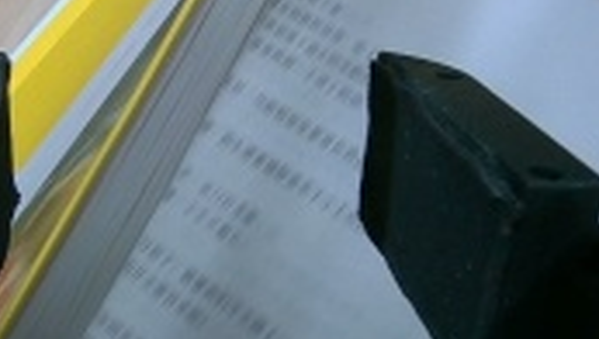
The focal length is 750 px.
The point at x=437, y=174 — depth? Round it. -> 4 in
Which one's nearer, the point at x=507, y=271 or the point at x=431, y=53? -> the point at x=507, y=271
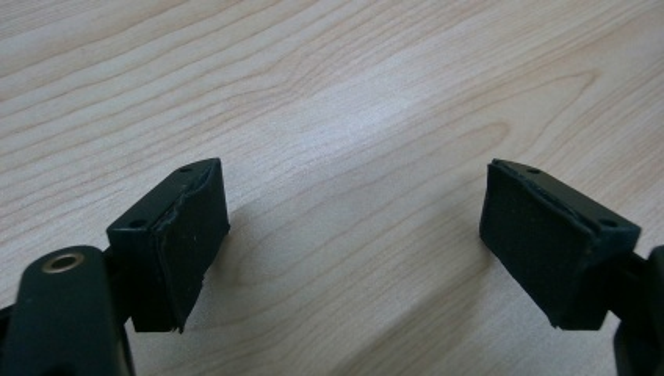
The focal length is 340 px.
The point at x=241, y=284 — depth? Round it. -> 4 in
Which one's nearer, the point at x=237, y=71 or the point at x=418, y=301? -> the point at x=418, y=301
